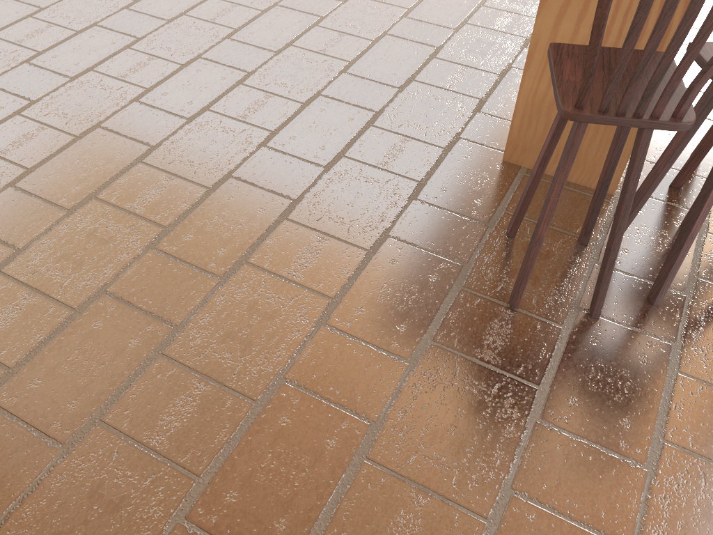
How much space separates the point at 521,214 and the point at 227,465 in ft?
4.86

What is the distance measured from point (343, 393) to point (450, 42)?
2.58m

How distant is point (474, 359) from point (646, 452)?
2.01 ft

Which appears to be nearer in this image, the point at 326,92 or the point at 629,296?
the point at 629,296

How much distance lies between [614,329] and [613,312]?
0.08 meters

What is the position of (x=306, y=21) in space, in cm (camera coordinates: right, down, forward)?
(-32, -159, 398)

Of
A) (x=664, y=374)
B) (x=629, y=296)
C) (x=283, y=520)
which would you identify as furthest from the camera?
(x=629, y=296)

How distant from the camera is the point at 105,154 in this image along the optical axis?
9.76 ft

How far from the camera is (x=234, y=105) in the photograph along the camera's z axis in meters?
3.29

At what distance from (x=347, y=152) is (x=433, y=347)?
3.97ft

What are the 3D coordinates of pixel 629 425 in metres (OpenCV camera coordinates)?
(0.90, 0.52, 2.03)

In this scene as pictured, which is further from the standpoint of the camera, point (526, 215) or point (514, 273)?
point (526, 215)

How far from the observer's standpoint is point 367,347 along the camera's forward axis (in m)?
2.22

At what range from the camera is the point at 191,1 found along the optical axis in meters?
4.16

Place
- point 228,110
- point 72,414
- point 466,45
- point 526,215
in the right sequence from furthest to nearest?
point 466,45 → point 228,110 → point 526,215 → point 72,414

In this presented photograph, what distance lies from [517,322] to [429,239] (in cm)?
53

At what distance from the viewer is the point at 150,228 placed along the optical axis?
8.63 feet

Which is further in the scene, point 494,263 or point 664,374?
point 494,263

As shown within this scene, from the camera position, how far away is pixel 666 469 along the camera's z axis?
76.0 inches

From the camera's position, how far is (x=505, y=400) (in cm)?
209

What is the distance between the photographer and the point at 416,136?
3.13 metres

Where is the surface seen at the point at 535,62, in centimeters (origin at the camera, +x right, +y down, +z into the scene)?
(76, -87, 261)

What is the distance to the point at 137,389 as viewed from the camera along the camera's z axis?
6.86 ft
